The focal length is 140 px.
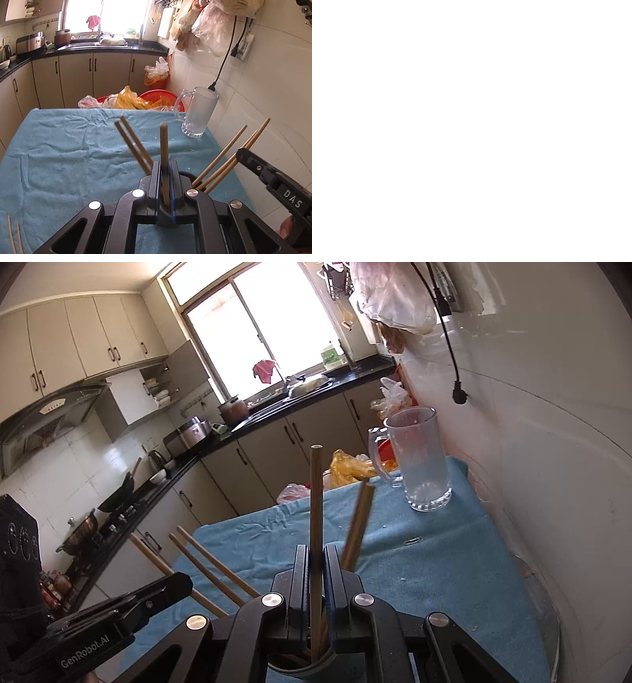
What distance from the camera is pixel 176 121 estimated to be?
1.645 feet

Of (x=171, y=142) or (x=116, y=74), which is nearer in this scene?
(x=171, y=142)

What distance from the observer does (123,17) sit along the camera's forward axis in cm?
133.1

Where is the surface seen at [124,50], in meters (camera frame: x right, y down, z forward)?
(-0.298, -0.698, 1.134)

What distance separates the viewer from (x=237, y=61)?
45.5 cm

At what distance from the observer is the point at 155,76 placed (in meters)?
1.120

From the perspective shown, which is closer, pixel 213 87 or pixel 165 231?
pixel 165 231

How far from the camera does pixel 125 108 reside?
2.449 ft

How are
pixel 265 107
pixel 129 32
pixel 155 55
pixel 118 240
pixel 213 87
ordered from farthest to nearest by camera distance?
pixel 129 32 → pixel 155 55 → pixel 213 87 → pixel 265 107 → pixel 118 240

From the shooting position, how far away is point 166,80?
121.2 centimetres

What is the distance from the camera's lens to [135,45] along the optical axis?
1306mm

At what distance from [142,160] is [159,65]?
1.040 m

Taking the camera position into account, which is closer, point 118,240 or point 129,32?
point 118,240

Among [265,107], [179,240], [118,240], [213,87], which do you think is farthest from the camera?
[213,87]

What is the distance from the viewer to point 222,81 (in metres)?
0.560

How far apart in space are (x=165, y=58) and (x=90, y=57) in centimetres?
71.1

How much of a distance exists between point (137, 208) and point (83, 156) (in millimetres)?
297

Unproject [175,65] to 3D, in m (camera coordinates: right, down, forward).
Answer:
(0.148, -0.500, 1.064)

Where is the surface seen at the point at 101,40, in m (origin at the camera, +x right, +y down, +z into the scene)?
(-0.573, -0.883, 1.179)

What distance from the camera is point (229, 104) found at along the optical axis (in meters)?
0.531

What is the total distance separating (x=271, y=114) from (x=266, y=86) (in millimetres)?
94

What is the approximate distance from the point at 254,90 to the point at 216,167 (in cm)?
30.5

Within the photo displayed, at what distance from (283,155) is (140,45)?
157.3 centimetres
